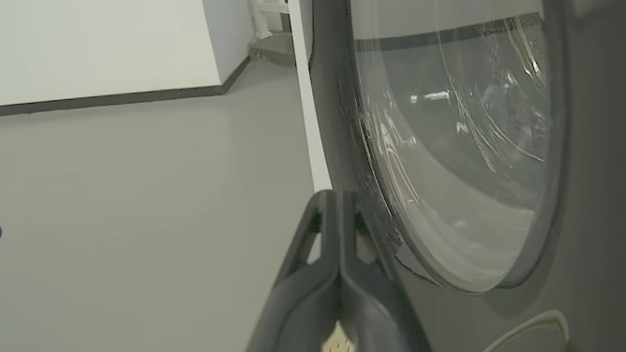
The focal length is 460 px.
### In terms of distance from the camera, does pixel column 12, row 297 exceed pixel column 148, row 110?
Nope

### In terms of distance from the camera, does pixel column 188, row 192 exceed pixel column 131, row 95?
Nope

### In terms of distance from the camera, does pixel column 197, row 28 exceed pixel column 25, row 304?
Yep

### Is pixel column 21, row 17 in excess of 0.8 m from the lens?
Yep

